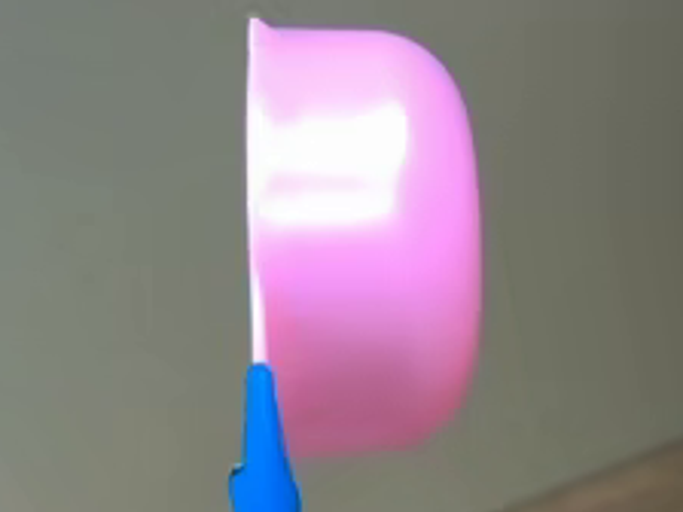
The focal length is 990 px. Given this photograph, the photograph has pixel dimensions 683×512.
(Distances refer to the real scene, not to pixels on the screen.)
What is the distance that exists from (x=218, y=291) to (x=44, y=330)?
4.29 inches

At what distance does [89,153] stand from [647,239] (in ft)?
1.033

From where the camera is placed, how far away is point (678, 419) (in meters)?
0.647

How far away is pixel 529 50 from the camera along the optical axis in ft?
1.691

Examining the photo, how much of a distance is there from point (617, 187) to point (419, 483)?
0.240m

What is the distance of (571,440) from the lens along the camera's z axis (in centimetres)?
65.2

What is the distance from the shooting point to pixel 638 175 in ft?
1.821

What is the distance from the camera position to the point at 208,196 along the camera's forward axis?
21.52 inches

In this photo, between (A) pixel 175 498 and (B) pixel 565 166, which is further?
(A) pixel 175 498

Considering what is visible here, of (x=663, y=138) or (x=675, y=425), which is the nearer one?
(x=663, y=138)

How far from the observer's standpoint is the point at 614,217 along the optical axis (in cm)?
56.8

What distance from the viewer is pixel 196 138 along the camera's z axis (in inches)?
20.80

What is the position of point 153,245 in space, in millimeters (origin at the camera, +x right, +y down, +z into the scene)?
(-106, -5, 560)

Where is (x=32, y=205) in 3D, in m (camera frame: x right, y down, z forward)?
(-0.170, -0.027, 0.543)

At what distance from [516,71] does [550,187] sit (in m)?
0.071

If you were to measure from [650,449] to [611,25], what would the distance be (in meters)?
0.294

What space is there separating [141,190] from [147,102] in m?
0.051

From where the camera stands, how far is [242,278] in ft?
1.886

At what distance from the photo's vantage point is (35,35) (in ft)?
1.624

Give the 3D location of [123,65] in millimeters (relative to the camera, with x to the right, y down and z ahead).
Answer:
(-110, -94, 506)

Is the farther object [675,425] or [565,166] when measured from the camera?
[675,425]
